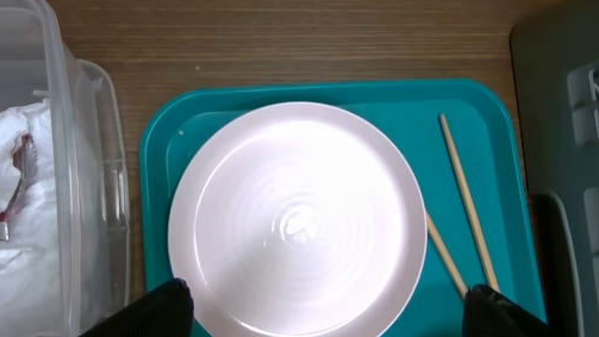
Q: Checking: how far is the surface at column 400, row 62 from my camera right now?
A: about 336 millimetres
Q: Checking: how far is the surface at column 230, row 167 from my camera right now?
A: about 291 millimetres
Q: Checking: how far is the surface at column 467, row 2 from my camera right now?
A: about 358 millimetres
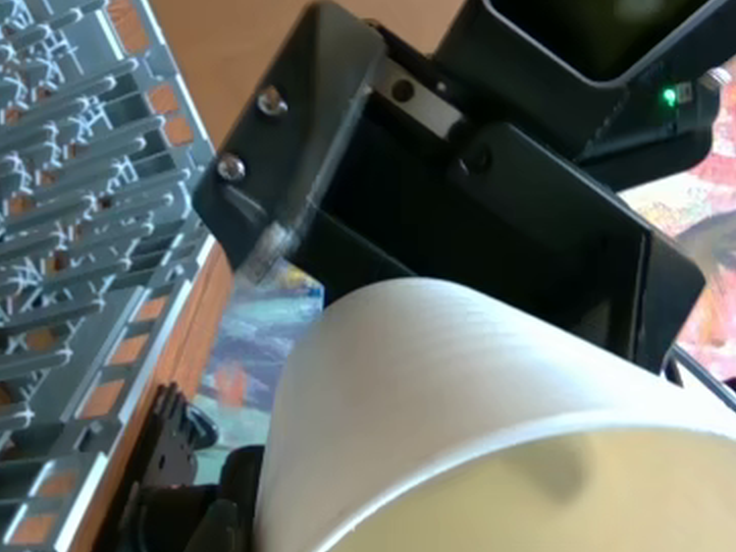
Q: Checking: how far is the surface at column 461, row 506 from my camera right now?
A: about 143 millimetres
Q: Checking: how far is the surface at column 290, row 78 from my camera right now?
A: about 148 millimetres
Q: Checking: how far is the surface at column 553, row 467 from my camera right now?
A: about 140 millimetres
